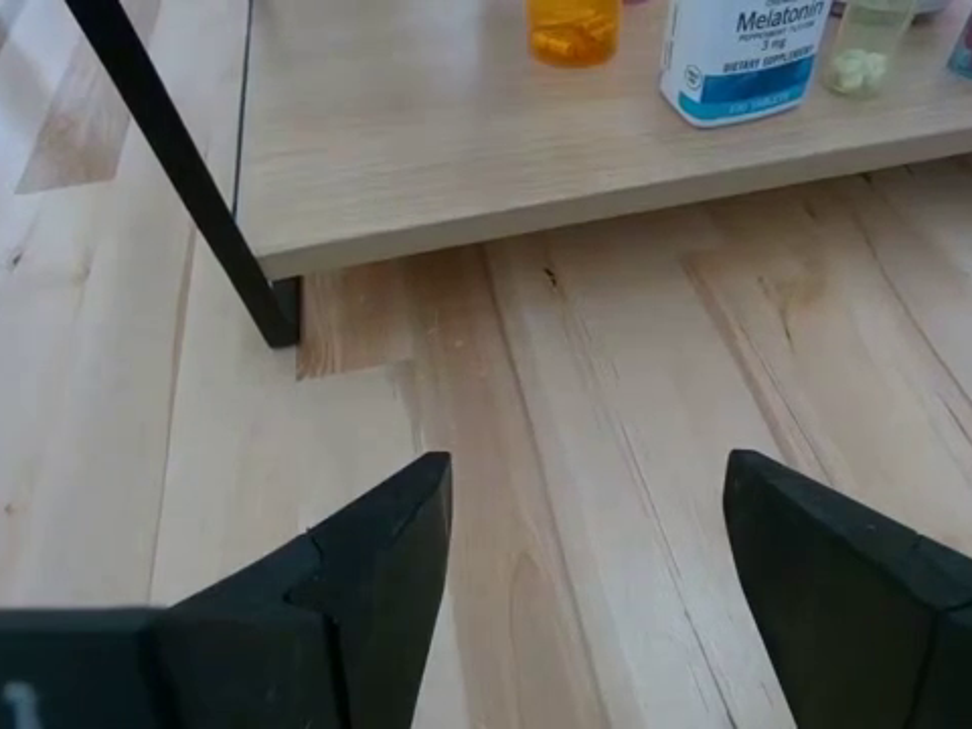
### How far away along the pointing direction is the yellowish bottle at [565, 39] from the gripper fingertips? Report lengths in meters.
0.205

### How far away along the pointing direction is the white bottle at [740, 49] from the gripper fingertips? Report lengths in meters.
0.145

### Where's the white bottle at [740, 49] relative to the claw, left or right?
right

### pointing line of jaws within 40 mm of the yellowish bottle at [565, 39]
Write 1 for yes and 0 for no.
0

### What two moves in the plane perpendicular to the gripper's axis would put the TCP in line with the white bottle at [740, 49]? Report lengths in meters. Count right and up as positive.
0.055, 0.077

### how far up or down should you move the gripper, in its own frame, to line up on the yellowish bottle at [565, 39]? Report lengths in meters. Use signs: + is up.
0.086

